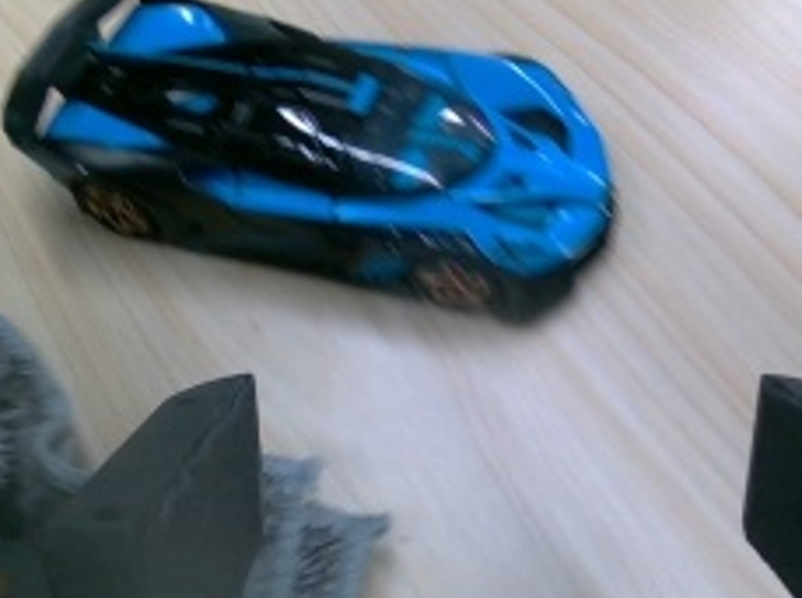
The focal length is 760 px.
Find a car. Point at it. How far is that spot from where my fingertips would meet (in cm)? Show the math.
Where the fingertips would meet: pixel (500, 421), depth ≈ 11.2 cm
Car: pixel (386, 166), depth ≈ 18.1 cm
Ahead = object depth - fingertip depth = 18.1 - 11.2 = 6.9 cm
Right of the fingertips ≈ -2.1 cm
Down from the fingertips ≈ -5.7 cm
Straight-line distance = sqrt(ahead^2 + right^2 + down^2) = sqrt(6.9^2 + (-2.1)^2 + (-5.7)^2) = 9.2 cm
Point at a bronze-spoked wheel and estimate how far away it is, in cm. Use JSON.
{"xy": [110, 204], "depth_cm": 19.6}
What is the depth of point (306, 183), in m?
0.180
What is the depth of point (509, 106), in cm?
19.3
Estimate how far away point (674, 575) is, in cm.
15.9
